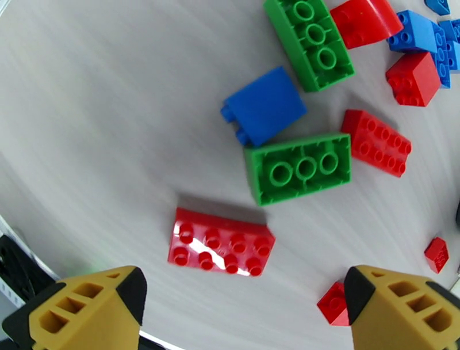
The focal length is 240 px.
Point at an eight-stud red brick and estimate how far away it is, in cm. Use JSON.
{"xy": [222, 241], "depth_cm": 14.3}
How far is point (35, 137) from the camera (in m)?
0.118
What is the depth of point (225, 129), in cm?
14.6
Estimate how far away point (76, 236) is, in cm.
13.9
